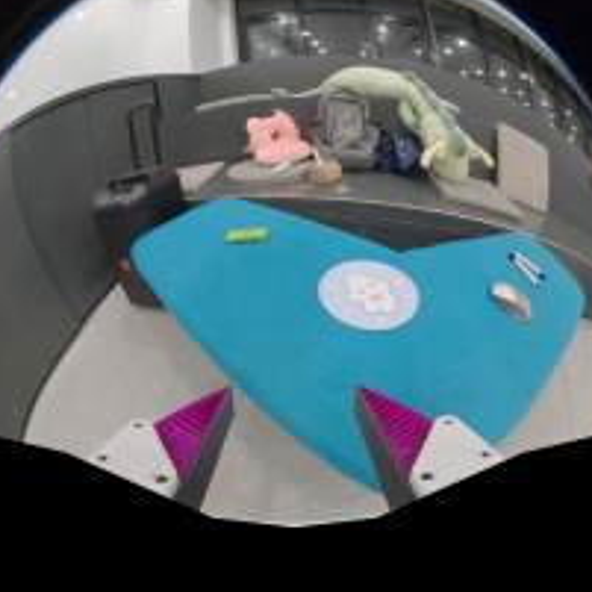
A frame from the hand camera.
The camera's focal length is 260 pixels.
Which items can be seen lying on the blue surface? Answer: A round mouse pad, a computer mouse, two pens and a small green object
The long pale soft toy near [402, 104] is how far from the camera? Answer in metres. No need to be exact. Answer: 0.96
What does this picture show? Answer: A gripper with two jaws faces a blue table holding a few small items, with a dark suitcase to the left and a bench with soft toys and a grey backpack behind it.
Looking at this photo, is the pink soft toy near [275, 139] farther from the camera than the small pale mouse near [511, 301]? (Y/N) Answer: Y.
